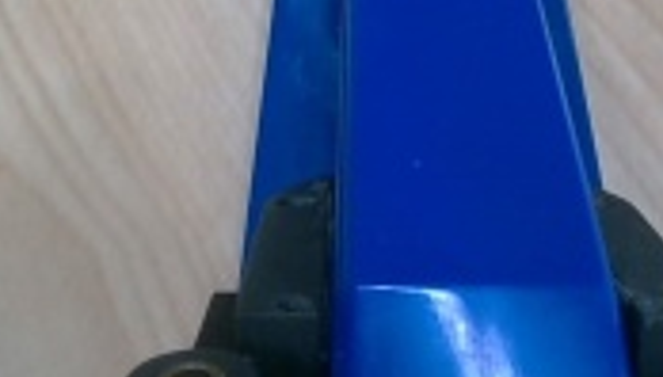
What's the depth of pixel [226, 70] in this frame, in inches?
5.8

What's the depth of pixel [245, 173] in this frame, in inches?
5.4

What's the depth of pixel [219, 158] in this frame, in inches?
5.5

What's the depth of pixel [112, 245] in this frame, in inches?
5.3

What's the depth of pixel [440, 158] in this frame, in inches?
3.2

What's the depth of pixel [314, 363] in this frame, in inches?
3.0

